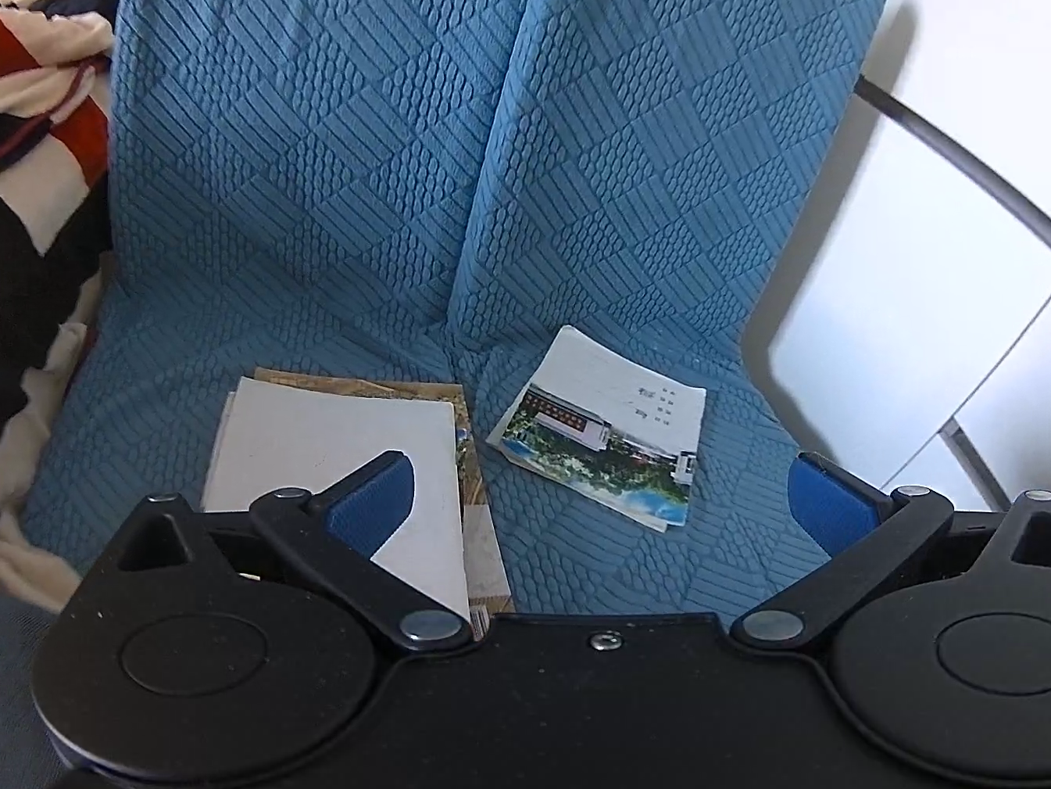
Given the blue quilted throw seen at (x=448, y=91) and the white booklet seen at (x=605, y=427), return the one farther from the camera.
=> The white booklet
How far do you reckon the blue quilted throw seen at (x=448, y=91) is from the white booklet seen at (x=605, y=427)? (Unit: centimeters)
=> 33.1 centimeters
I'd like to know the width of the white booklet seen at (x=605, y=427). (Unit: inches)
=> 7.0 inches
